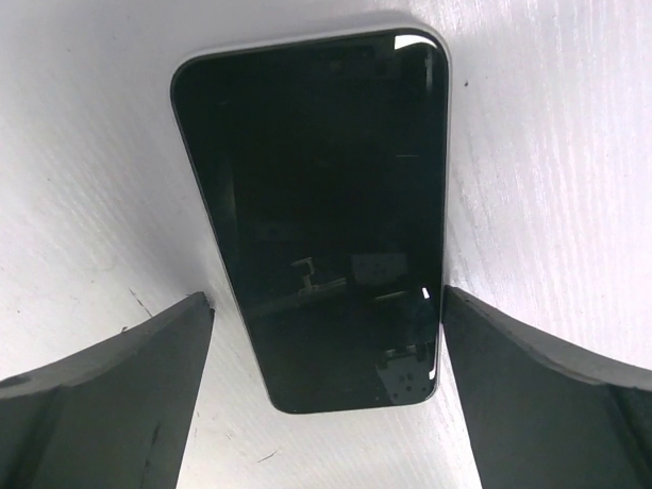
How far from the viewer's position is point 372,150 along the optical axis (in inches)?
4.54

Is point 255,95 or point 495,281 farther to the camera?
point 495,281

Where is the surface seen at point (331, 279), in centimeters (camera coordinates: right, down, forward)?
(0.2, 1.2, 14.0)

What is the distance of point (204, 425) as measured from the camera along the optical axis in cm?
19.3

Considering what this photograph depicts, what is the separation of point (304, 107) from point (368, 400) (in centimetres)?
12.6

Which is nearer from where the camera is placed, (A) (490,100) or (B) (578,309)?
(A) (490,100)

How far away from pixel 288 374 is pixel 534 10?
0.145 meters

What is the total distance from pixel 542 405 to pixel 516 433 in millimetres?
16

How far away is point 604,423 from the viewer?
60 millimetres

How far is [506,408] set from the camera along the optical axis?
9.3 centimetres

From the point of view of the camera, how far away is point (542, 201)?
0.425ft

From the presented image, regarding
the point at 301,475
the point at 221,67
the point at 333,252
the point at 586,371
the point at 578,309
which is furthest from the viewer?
the point at 301,475

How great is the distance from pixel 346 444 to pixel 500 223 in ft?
0.440

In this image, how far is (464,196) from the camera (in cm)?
12.8

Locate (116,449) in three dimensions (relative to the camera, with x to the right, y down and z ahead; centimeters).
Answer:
(-4.2, 4.1, 8.2)

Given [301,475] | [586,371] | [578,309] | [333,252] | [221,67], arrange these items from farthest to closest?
[301,475] > [578,309] > [333,252] > [221,67] > [586,371]

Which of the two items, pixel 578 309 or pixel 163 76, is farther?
pixel 578 309

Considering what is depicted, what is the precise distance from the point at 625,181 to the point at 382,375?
10.9cm

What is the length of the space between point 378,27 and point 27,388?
0.342 feet

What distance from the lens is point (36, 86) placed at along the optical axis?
109 mm

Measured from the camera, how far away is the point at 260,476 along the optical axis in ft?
0.718

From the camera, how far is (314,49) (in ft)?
0.331

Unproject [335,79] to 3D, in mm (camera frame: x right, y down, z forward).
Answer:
(2, -42, 105)
